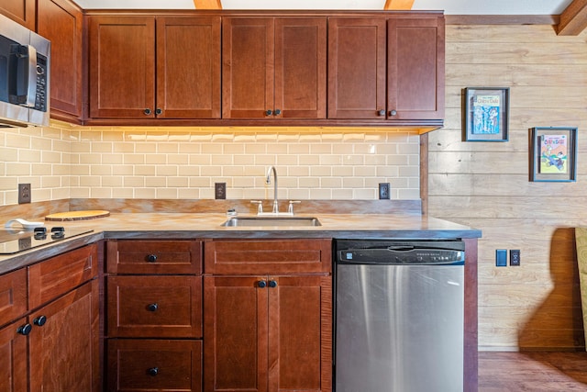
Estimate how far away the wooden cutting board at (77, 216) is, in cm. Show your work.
Opposite edges: (44, 219), (109, 212)
Physical size ~ 37.5 cm
Size in pixels = sqrt((109 - 44)**2 + (219 - 212)**2) = 65 px
Focal length ~ 370 px
Depth = focal length * physical size / size in pixels = 370 * 37.5 / 65 = 213.5 cm
